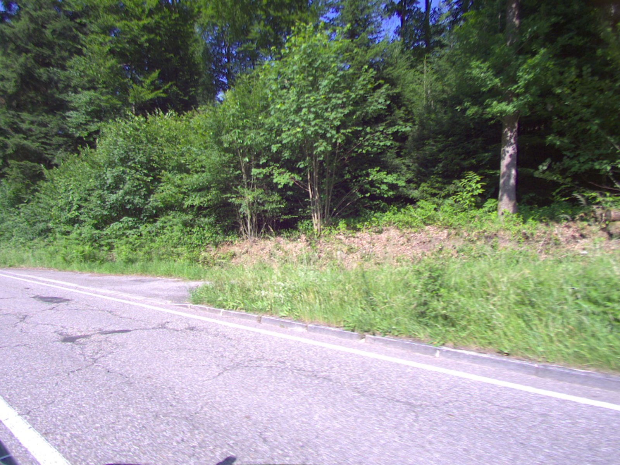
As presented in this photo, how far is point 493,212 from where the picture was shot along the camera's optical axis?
14.2 m

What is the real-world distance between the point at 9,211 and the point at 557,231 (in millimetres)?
32450

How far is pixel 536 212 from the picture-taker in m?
13.0

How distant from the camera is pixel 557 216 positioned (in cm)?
1265

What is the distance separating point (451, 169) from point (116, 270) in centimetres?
1373

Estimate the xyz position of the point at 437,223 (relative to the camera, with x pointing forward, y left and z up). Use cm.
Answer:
(1330, -421, 29)

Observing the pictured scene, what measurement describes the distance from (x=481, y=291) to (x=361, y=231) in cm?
848

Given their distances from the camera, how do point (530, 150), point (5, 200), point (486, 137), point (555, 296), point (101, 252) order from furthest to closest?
1. point (5, 200)
2. point (101, 252)
3. point (486, 137)
4. point (530, 150)
5. point (555, 296)

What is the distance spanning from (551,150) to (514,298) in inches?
450

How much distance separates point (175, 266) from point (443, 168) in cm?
1095

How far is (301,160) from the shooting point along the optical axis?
1511 cm

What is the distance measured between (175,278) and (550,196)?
1313 cm

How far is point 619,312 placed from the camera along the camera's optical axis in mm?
4427

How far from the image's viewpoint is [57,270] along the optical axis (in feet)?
53.5

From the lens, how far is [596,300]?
14.7ft

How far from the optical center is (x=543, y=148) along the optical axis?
1408 cm

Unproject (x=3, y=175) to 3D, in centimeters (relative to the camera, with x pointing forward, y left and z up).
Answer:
(2705, 2280, 411)

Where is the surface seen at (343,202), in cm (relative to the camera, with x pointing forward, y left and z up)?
(1592, -136, 120)

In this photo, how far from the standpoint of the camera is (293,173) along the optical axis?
14882 mm

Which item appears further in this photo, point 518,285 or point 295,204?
point 295,204

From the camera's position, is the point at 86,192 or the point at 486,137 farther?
the point at 86,192

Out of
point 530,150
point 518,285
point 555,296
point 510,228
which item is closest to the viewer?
point 555,296

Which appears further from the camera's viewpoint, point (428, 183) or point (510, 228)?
point (428, 183)
